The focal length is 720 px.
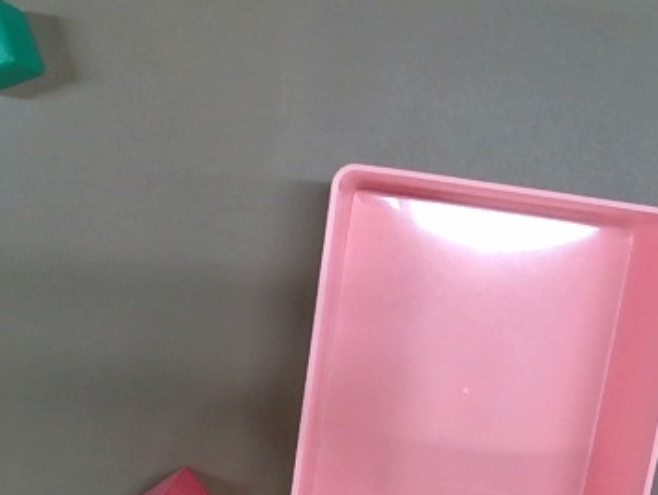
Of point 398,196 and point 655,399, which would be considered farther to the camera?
point 398,196

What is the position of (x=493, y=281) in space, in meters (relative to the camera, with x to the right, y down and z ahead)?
(0.128, 0.027, 0.554)

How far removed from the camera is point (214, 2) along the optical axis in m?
0.560

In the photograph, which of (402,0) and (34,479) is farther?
(34,479)

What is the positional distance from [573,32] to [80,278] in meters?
0.423

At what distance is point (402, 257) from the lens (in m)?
0.558

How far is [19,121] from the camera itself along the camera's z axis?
577mm

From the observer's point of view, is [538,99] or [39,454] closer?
[538,99]

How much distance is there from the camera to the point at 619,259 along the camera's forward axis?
0.545 m

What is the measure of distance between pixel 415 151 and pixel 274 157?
0.108 metres

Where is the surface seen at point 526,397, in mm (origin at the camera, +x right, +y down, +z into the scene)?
(157, 119, 557)

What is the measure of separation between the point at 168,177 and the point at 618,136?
34.5 centimetres

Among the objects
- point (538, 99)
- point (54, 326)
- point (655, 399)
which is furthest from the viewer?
point (54, 326)

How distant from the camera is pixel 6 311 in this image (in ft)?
1.925

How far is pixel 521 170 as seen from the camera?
550mm

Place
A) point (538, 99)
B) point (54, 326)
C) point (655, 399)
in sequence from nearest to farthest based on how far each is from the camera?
point (655, 399) → point (538, 99) → point (54, 326)

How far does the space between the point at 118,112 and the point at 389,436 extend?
33.1 cm

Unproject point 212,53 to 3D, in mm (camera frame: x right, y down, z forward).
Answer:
(-87, -146, 562)

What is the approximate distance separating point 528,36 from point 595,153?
0.101 meters

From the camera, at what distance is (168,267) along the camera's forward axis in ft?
1.886

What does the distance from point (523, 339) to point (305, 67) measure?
10.51 inches

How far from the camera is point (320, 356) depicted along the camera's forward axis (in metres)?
0.508

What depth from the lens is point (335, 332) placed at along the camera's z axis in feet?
1.858
